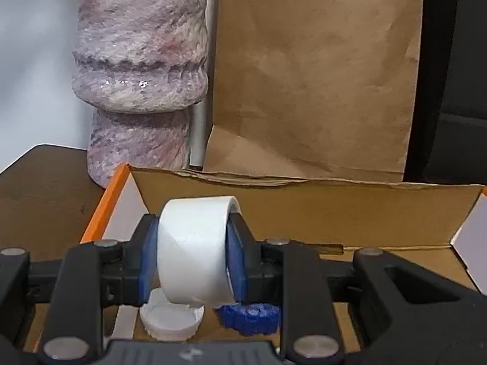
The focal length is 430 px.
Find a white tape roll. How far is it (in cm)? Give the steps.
Pixel: (193, 226)
Edge pixels: (195, 305), (199, 198)
Size in pixels = sqrt((199 - 195)^2 + (305 - 198)^2) = 107 px
Physical size: about 3.5 cm
Distance = focal length * physical size / size in pixels = 430 * 3.5 / 107 = 14.1 cm
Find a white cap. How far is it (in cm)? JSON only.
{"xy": [167, 321], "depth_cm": 25.0}
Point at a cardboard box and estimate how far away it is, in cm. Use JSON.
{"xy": [412, 221], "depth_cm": 34.3}
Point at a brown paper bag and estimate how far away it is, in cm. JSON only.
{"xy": [317, 22], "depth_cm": 38.8}
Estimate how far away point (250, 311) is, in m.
0.26
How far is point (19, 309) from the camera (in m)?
0.08
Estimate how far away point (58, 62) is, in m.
0.52
